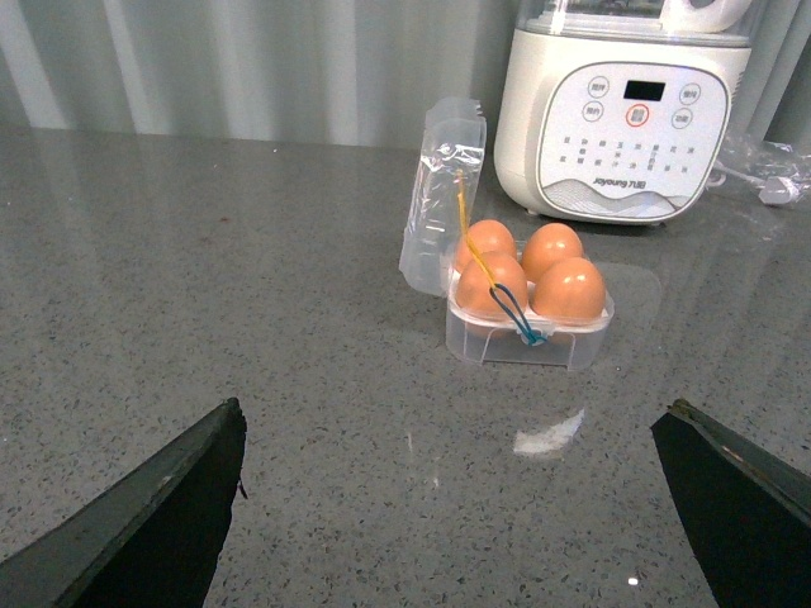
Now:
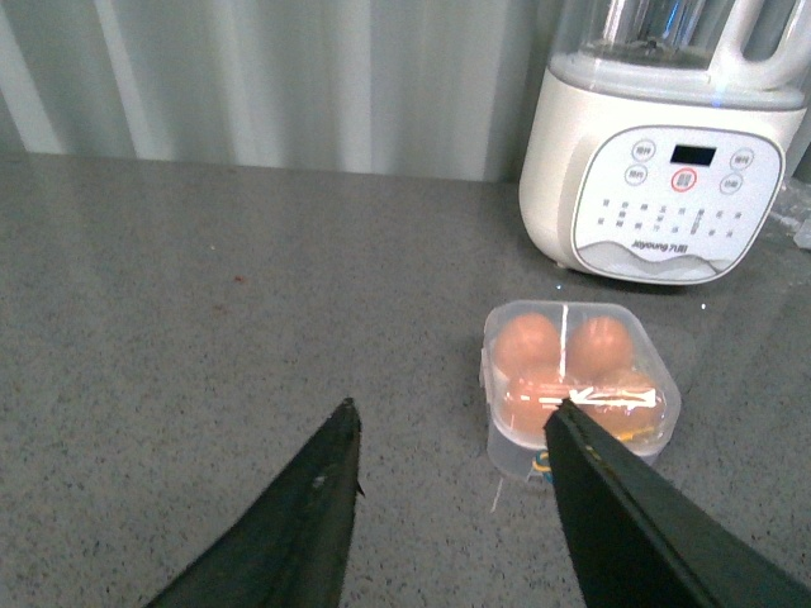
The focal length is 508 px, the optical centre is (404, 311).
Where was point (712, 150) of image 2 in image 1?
[662, 84]
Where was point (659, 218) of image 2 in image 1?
[617, 154]
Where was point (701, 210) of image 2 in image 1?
[656, 146]
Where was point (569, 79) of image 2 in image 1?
[531, 28]
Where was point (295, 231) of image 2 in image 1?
[282, 186]
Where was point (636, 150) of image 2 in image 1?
[592, 86]
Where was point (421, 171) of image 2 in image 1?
[405, 143]
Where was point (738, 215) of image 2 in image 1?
[690, 150]
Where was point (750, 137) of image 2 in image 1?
[697, 72]
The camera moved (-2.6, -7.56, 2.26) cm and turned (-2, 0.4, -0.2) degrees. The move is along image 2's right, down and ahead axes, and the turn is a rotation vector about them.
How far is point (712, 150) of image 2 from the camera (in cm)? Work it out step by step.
In image 1: (662, 84)
Lens distortion: small
Corrected for the turn = (662, 84) rotated by (2, -0.4, 0.2) degrees = (663, 64)
Shift in y = 64 - 150 = -86 px
Pixels from centre = 64 - 311 = -247 px
Depth = (focal length × move down - pixels from centre × move ahead) / shift = (508 × (-7.56) - (-247) × 2.26) / (-86) = (-3840.48 - (-558.22)) / (-86) = -3282.26 / (-86) = 38.2 cm
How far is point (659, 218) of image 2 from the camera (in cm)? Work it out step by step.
In image 1: (617, 154)
Lens distortion: small
Corrected for the turn = (617, 154) rotated by (2, -0.4, 0.2) degrees = (616, 136)
Shift in y = 136 - 218 = -82 px
Pixels from centre = 136 - 311 = -175 px
Depth = (focal length × move down - pixels from centre × move ahead) / shift = (508 × (-7.56) - (-175) × 2.26) / (-82) = (-3840.48 - (-395.5)) / (-82) = -3444.98 / (-82) = 42.0 cm
